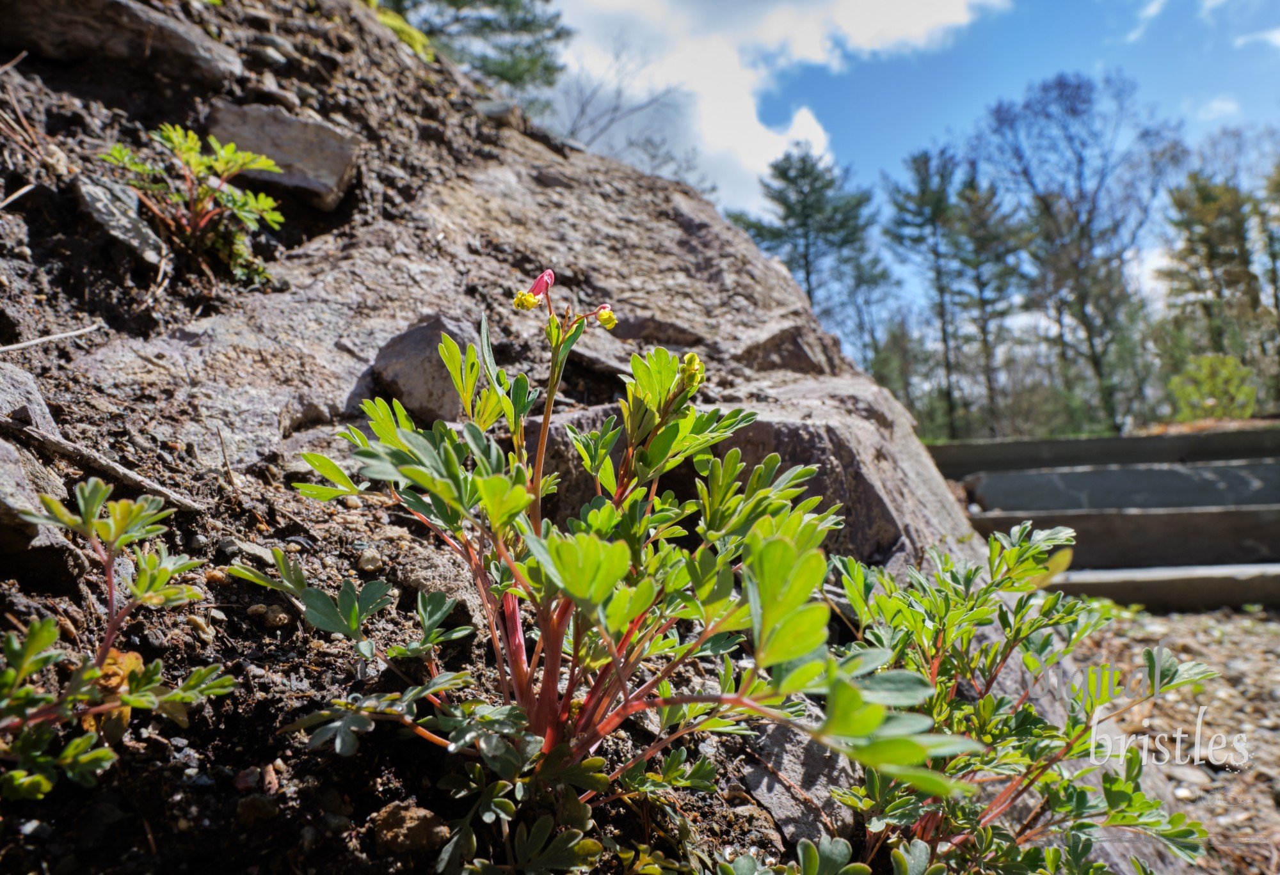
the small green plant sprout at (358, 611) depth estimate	0.182 m
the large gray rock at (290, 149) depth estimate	0.442 m
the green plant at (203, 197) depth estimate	0.360 m
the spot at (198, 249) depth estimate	0.364 m
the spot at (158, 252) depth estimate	0.350 m
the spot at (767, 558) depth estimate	0.136 m
